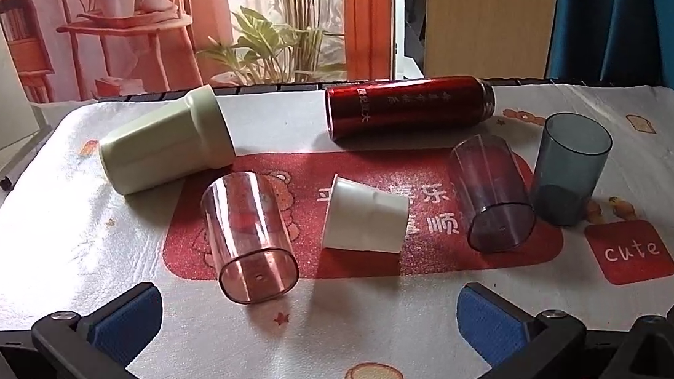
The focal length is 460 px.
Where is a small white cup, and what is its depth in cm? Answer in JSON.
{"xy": [364, 218], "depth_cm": 36.6}
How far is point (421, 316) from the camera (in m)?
0.34
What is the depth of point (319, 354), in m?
0.33
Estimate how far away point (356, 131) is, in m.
0.51
